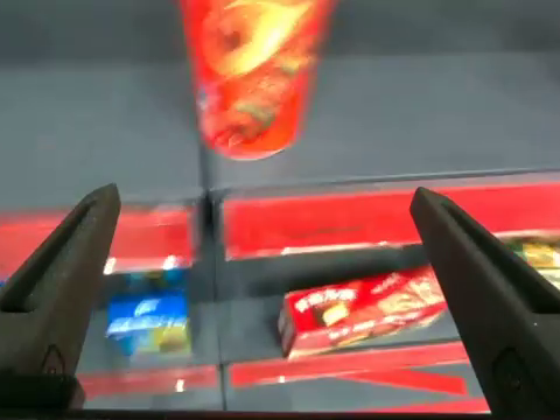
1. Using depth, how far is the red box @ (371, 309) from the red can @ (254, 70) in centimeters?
40.6
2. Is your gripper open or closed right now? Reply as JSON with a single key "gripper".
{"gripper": "open"}
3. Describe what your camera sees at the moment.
Several packaged items sit on a dark grey surface marked with strips of red tape. A blurry red container is at the top, a red box with a food picture is at the lower right, and a small blue package is at the lower left. Two dark gripper fingers reach in from the left and right edges.
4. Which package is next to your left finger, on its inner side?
The small blue package
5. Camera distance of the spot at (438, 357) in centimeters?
62.4
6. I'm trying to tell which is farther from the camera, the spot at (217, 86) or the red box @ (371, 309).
red box @ (371, 309)
